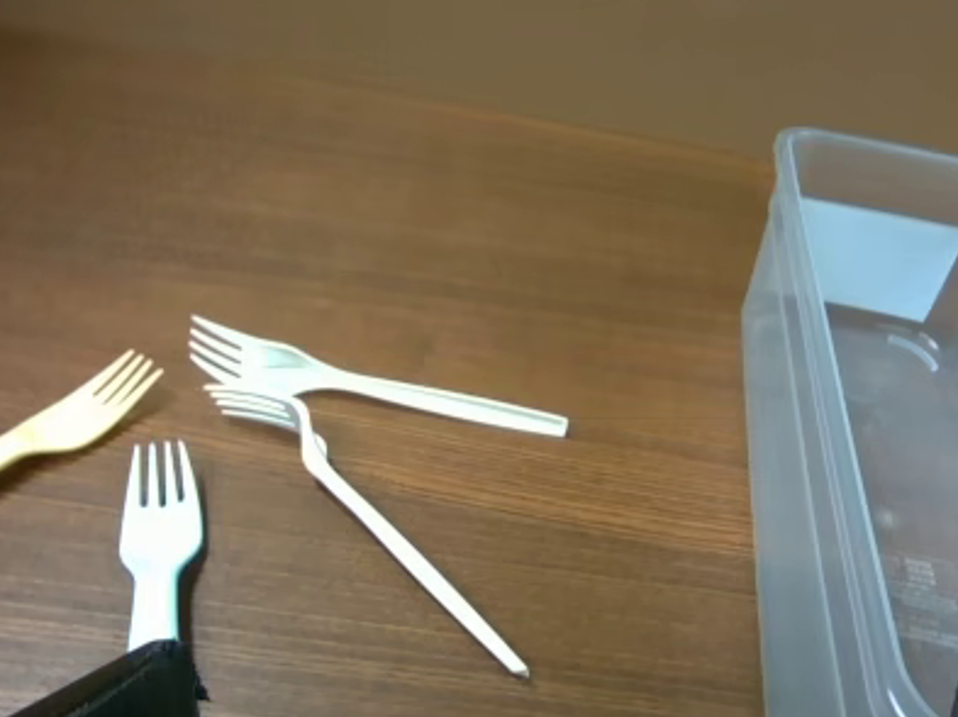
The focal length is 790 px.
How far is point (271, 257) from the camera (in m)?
0.408
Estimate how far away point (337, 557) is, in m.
0.278
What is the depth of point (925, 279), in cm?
41.5
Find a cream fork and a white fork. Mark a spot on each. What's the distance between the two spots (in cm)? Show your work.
Cream fork: at (88, 410), depth ≈ 30.8 cm
White fork: at (159, 523), depth ≈ 27.3 cm
Gap in the image plane ≈ 6.1 cm
Depth gap = 30.8 - 27.3 = 3.5 cm
Total distance = √(gap in the image plane² + depth gap²) = √(6.1² + 3.5²) = 7.0 cm
